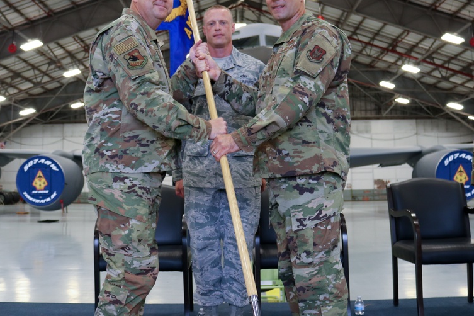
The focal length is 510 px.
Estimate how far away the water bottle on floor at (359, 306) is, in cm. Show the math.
Endpoints: (359, 296), (359, 315)
Physical span ≈ 13.5 cm
Apparent span = 315 − 296 = 19 px
Depth = focal length × physical span / apparent span = 510 × 13.5 / 19 = 362.4 cm
